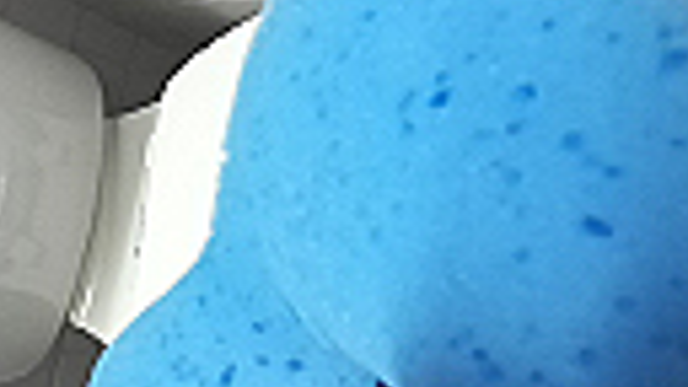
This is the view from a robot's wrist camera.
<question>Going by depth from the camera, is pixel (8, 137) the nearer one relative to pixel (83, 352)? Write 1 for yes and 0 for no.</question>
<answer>1</answer>
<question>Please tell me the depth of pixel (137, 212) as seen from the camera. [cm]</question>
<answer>45.6 cm.</answer>
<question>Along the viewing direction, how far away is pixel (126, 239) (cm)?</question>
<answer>45.9 cm.</answer>
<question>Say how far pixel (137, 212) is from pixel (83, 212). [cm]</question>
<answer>5.3 cm.</answer>
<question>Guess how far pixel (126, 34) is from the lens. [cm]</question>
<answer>63.9 cm.</answer>
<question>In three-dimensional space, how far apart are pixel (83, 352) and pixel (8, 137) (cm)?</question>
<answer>37.4 cm.</answer>
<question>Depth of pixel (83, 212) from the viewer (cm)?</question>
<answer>45.8 cm.</answer>
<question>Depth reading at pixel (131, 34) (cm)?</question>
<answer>64.5 cm.</answer>
